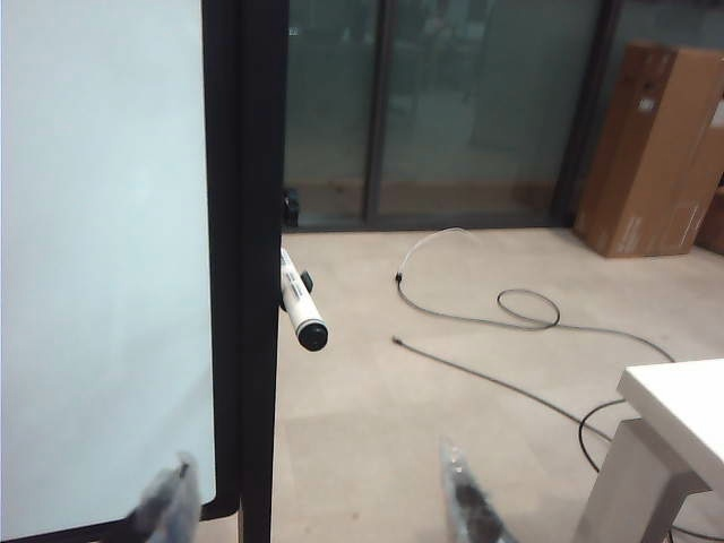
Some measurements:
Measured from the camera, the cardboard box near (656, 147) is 247.5 cm away.
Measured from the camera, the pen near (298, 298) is 27.8 cm away.
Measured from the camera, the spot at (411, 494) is 120.2 cm away.
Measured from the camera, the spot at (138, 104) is 23.6 cm away.
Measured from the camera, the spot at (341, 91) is 226.3 cm away.
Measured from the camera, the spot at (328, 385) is 151.3 cm away.
